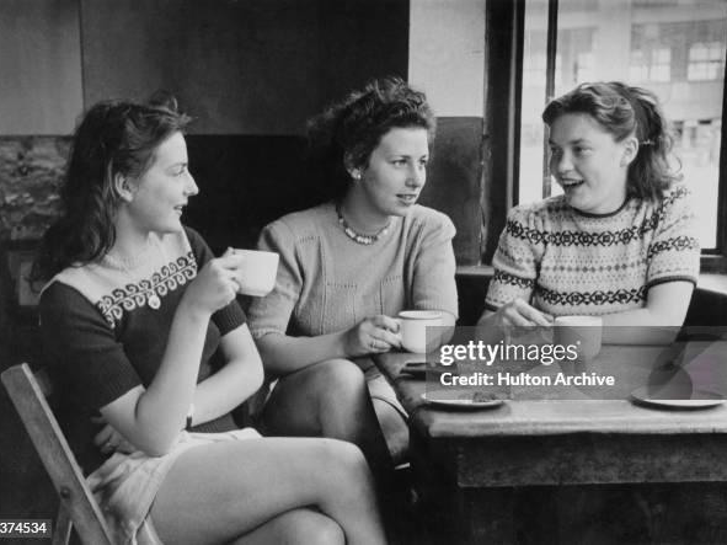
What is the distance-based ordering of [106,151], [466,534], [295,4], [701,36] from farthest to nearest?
1. [295,4]
2. [701,36]
3. [106,151]
4. [466,534]

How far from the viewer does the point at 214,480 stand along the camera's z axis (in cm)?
123

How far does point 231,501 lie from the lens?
122 cm

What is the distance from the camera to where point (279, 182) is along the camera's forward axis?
2.97 m

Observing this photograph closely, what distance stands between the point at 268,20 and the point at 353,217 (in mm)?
1420

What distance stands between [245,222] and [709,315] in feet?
5.43

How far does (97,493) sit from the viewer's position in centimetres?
127

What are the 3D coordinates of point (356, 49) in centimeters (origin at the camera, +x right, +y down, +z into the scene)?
(-2, -71, 266)

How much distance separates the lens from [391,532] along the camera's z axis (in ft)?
4.16

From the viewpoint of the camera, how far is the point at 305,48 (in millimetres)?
3024

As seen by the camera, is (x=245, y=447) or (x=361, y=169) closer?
(x=245, y=447)

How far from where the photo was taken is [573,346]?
1366 millimetres

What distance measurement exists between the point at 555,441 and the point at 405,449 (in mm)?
701

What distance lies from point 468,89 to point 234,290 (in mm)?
1323

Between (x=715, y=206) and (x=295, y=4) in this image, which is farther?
(x=295, y=4)

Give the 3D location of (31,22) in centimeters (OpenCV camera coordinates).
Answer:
(-118, -89, 296)

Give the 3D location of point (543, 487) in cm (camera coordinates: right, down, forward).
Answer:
(24, 29, 114)

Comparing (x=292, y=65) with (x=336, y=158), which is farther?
(x=292, y=65)

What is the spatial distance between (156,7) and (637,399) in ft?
8.43

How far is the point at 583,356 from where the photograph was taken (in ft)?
4.50

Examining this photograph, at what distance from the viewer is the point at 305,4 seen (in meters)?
2.98

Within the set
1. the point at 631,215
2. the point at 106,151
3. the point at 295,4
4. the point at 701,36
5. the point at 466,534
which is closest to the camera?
the point at 466,534

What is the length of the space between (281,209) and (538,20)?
3.64 ft
